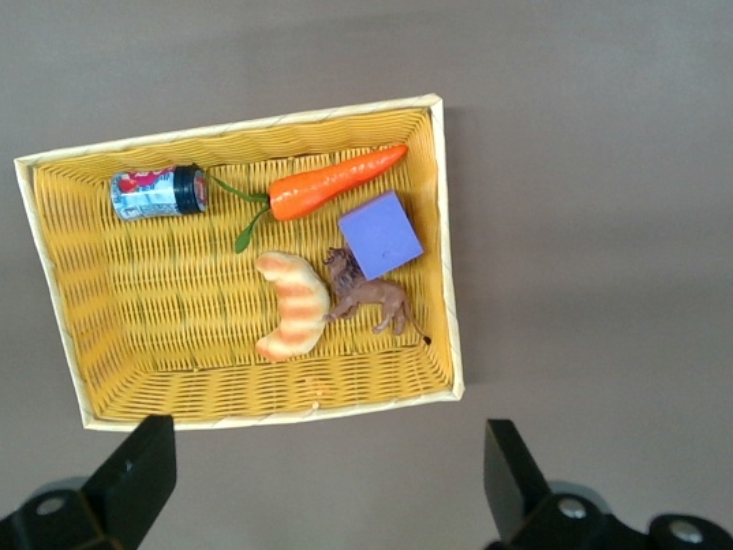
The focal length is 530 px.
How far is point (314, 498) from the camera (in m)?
0.614
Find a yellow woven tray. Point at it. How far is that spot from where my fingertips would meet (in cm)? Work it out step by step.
Where the fingertips would meet: pixel (335, 430), depth ~ 16.4 cm
Yellow woven tray: pixel (163, 311), depth ~ 56.6 cm
Ahead = object depth - fingertip depth = 56.6 - 16.4 = 40.2 cm
Right of the fingertips ~ -21.2 cm
Down from the fingertips ~ 1.9 cm
Straight-line distance = sqrt(ahead**2 + right**2 + down**2) = sqrt(40.2**2 + (-21.2)**2 + 1.9**2) = 45.5 cm
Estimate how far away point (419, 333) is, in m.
0.558
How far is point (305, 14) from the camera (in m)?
0.508
